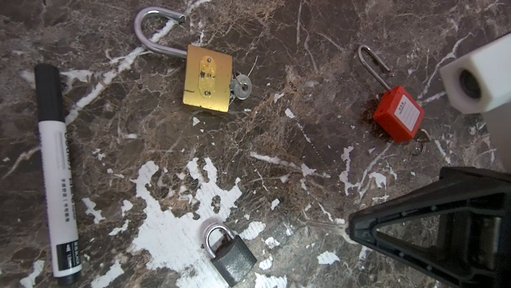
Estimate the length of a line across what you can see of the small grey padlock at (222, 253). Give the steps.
True size ≈ 3.1 cm
Edges: (212, 262), (242, 239)
Size in the image = √((242 − 212)² + (262 − 239)²) = 38 px
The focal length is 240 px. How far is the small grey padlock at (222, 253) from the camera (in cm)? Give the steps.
Depth = focal length × true size / size in the image = 240 × 3.1 / 38 = 19.6 cm
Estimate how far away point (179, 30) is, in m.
0.207
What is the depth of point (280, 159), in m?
0.235
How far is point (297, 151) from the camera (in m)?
0.241
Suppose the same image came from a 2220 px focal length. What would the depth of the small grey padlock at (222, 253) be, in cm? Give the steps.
Depth = focal length × true size / size in the image = 2220 × 3.1 / 38 = 181.1 cm
